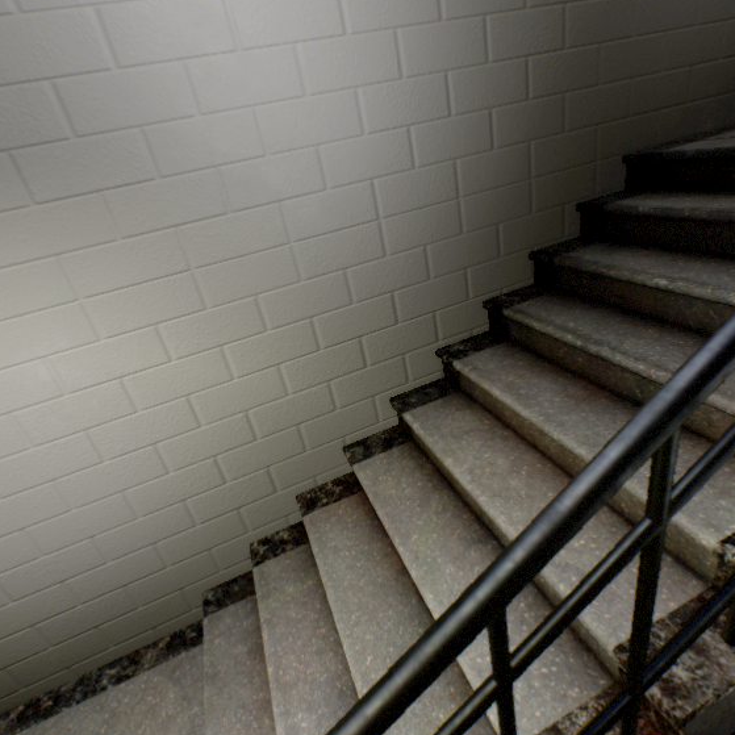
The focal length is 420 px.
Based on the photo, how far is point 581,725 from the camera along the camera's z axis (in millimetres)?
1067

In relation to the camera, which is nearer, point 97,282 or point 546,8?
point 97,282

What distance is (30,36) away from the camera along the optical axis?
1.21 metres

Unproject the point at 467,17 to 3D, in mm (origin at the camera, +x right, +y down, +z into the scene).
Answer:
(397, -1393, 1612)

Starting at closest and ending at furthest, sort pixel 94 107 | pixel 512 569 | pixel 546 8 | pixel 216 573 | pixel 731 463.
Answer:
pixel 512 569
pixel 731 463
pixel 94 107
pixel 546 8
pixel 216 573

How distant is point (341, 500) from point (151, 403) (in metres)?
0.99

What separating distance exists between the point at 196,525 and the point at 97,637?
74 centimetres

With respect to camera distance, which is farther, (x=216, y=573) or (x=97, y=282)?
(x=216, y=573)

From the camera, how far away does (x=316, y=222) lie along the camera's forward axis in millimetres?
1714

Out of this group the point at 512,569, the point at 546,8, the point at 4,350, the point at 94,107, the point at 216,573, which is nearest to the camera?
the point at 512,569

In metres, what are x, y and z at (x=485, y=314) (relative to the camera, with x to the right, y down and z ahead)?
(0.62, -0.28, 2.20)

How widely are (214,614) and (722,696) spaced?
1.97 meters

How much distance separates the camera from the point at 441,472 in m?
1.89

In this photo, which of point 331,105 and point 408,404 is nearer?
point 331,105

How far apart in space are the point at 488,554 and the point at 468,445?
0.42 metres

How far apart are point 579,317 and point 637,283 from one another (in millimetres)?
246

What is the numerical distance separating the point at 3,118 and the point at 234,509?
5.76 ft

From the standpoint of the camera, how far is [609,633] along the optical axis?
1066 millimetres

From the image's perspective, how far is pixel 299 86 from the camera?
1.50m

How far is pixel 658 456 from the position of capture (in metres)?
0.61

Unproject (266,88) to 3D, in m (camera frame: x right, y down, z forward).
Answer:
(-0.37, -1.01, 1.47)

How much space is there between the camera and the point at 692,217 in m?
1.64

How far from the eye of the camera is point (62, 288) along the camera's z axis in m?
1.49
